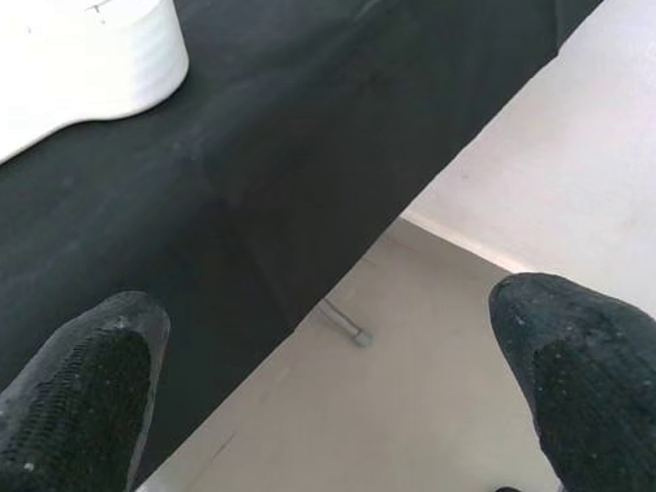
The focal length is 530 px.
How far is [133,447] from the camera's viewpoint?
7.9 centimetres

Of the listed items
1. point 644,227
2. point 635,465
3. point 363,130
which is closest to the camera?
point 635,465

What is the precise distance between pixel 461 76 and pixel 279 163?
0.171 m

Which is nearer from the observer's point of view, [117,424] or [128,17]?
[117,424]

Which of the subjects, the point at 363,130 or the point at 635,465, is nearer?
the point at 635,465

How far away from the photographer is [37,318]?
0.687 feet

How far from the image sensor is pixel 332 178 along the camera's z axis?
31.1 centimetres

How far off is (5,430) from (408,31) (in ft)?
1.034

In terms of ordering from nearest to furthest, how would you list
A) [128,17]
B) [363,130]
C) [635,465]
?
[635,465]
[128,17]
[363,130]

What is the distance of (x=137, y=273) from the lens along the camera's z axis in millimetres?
234

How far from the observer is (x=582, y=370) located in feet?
0.239

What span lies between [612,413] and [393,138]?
0.289 m

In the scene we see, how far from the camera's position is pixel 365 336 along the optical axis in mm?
941

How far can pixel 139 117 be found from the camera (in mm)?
255

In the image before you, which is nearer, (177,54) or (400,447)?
(177,54)

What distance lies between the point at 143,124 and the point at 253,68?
0.219 ft

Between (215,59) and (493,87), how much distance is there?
0.228 meters

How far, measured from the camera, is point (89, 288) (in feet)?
0.724

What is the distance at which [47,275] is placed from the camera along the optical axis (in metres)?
0.212

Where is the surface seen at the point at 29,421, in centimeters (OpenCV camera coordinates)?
(-3.6, 2.1, 6.1)

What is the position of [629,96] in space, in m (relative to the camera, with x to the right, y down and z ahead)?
(0.361, -0.179, 0.653)

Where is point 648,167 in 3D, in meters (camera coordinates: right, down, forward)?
(0.414, -0.102, 0.705)

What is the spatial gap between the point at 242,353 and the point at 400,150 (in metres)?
0.165
